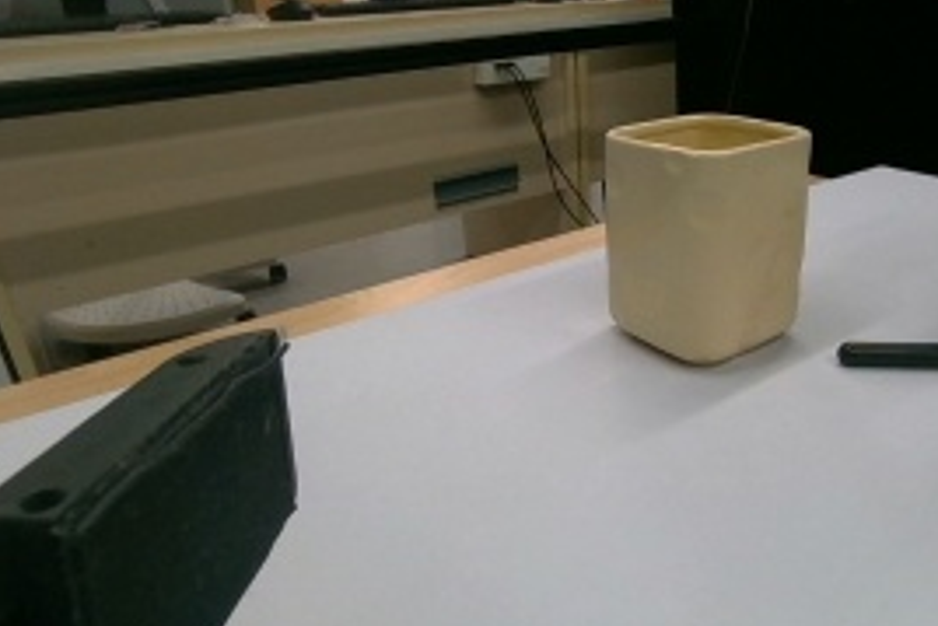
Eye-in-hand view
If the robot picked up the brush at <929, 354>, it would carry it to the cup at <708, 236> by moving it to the left in the frame.
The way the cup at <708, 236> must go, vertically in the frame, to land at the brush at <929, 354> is down.
